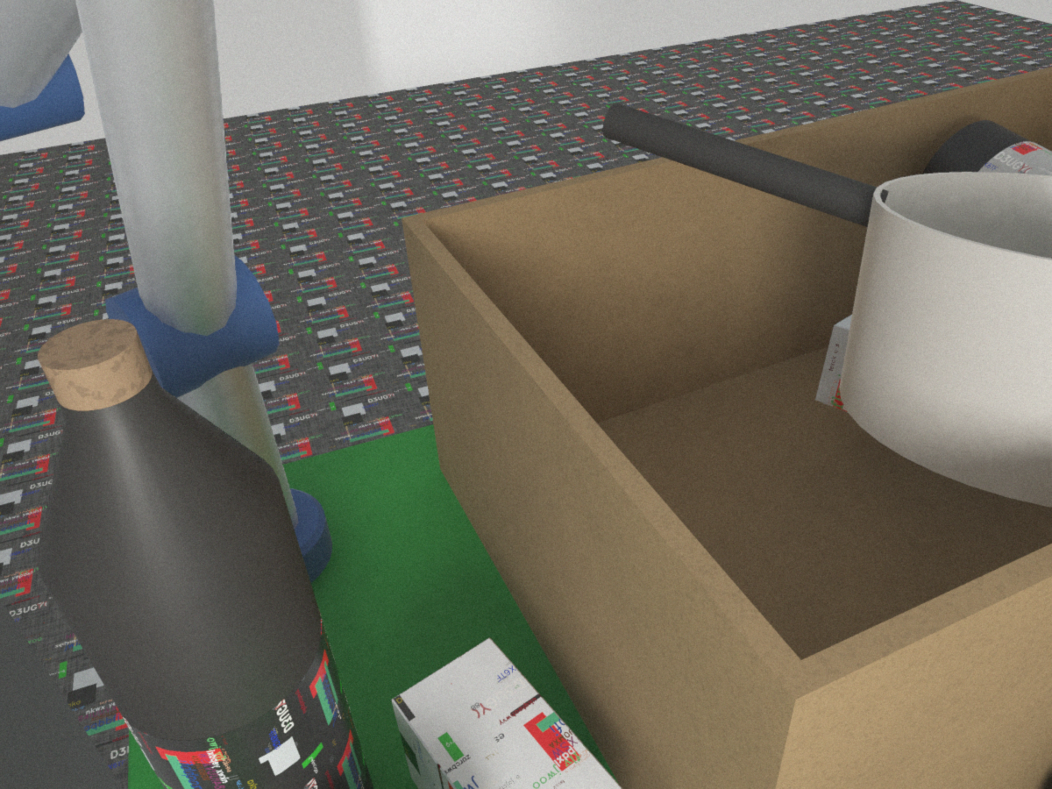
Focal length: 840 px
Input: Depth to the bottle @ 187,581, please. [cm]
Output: 28.8 centimeters
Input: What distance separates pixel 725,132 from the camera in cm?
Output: 388.2 centimeters
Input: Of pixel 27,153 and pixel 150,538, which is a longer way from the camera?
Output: pixel 27,153
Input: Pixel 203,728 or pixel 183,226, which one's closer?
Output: pixel 203,728
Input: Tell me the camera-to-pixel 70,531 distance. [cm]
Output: 28.4 centimeters
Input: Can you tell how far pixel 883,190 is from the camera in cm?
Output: 46.8 centimeters
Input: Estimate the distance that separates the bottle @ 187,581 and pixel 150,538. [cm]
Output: 1.9 centimeters
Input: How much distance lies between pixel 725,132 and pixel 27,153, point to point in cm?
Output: 340.1 centimeters
